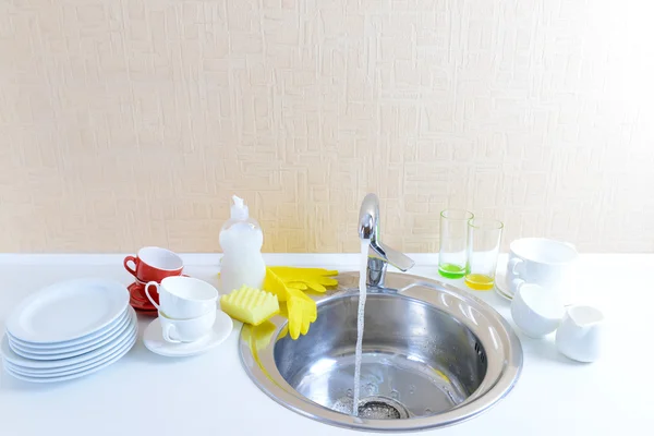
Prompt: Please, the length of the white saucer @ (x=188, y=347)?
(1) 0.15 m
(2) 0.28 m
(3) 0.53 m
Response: 1

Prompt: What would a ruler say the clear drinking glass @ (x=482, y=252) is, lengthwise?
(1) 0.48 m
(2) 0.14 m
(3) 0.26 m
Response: 2

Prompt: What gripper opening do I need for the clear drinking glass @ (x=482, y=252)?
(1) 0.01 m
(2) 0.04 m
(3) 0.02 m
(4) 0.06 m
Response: 4

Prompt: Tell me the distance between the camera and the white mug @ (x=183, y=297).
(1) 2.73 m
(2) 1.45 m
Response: 2

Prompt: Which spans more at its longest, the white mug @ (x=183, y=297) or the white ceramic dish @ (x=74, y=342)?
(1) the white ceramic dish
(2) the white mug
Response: 1

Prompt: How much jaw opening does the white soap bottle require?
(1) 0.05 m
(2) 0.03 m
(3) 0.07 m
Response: 3

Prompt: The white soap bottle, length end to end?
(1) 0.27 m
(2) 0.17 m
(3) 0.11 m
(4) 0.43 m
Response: 2

